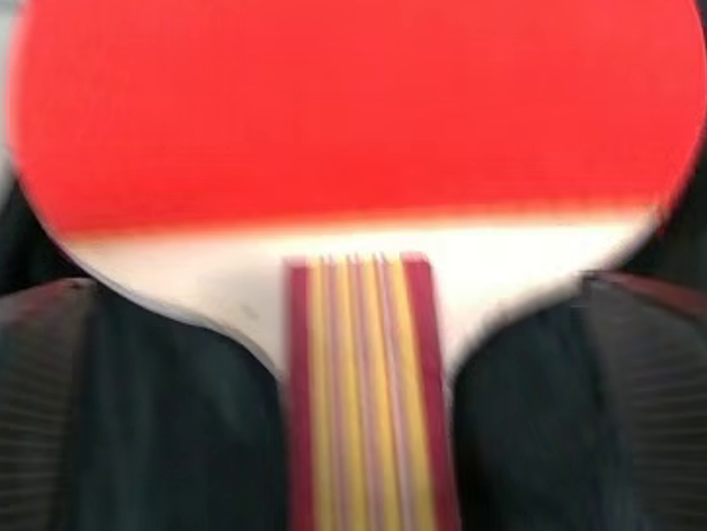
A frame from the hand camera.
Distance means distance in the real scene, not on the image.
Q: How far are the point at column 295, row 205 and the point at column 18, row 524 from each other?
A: 9.3cm.
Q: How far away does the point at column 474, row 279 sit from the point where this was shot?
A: 14.6cm.
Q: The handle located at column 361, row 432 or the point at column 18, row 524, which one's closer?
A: The point at column 18, row 524.
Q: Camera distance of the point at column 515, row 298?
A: 14.5cm.
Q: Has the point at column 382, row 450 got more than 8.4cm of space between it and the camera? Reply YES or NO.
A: YES.
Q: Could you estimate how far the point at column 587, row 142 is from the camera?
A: 15.8cm.
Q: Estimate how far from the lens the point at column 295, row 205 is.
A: 15.5cm.
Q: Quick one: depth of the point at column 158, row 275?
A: 15.0cm.
